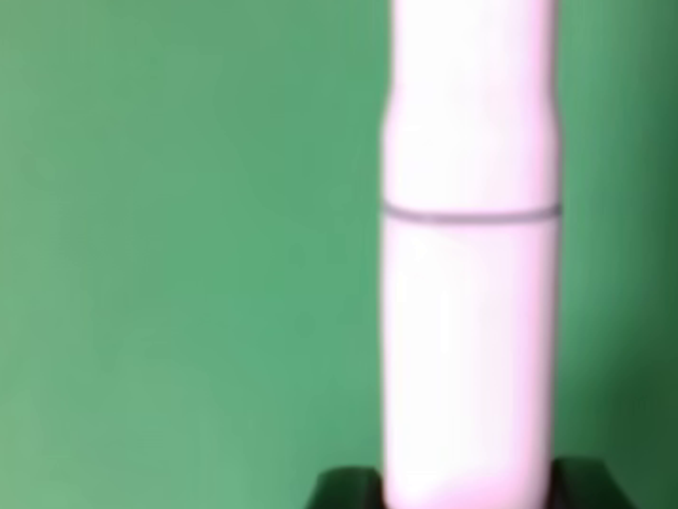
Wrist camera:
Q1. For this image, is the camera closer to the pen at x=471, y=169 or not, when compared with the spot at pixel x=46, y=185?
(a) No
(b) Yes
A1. (b)

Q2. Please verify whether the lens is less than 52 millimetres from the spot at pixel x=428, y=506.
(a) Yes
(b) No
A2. (b)

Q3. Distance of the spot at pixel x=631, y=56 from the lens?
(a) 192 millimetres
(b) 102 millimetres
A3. (a)

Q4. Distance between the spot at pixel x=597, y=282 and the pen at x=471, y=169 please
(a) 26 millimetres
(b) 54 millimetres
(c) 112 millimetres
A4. (c)

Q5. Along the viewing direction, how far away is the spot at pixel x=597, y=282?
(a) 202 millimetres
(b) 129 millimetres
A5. (a)

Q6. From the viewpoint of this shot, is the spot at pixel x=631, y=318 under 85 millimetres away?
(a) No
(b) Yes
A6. (a)

